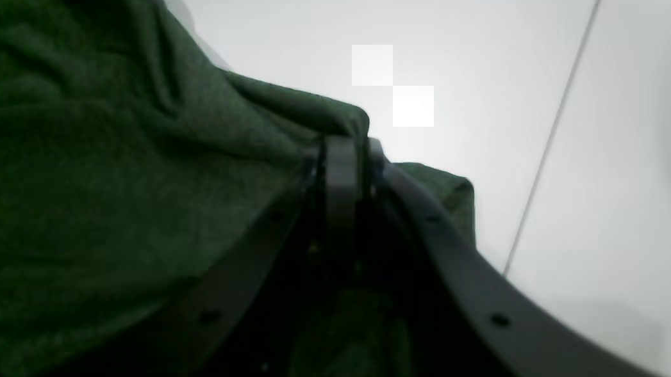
Q: whats closer to the camera the spot at pixel <450, 235> or the spot at <341, 115>
Format: JSON
A: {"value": "spot at pixel <450, 235>"}
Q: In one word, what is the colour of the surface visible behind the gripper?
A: White
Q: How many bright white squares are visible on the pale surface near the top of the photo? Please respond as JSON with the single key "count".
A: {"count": 2}
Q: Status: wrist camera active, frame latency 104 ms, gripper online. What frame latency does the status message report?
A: The reported frame latency is 104 ms.
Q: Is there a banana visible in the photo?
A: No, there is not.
